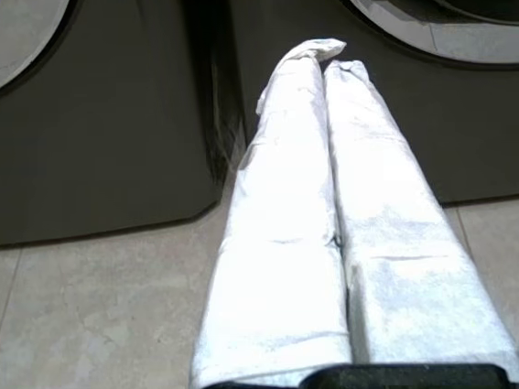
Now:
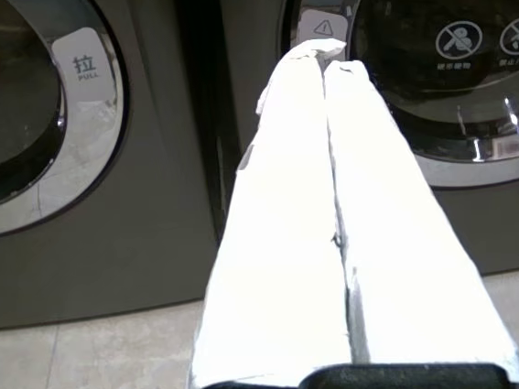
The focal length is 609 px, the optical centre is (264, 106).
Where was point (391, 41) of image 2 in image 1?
out of view
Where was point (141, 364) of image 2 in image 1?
[115, 292]
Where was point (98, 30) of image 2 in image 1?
out of view
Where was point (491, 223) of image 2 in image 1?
out of view
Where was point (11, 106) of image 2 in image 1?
out of view
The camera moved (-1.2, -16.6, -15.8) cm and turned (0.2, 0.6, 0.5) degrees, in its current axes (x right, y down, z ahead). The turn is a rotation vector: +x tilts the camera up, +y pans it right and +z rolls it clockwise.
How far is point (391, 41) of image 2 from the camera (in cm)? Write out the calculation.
In image 1: out of view, so can't triangulate
Depth by eye: about 70.5 cm
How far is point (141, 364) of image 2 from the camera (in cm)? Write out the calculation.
In image 1: (115, 292)
Lens distortion: small
Corrected for the turn = (115, 292) rotated by (-0.2, -0.6, -0.5) degrees = (110, 296)
Shift in y = 296 - 364 = -68 px
Pixels from centre = 296 - 106 = 190 px
Depth = (focal length * move down - pixels from centre * move ahead) / shift = (609 * (-16.6) - 190 * (-15.8)) / (-68) = (-10109.4 - (-3002)) / (-68) = -7107.4 / (-68) = 104.5 cm
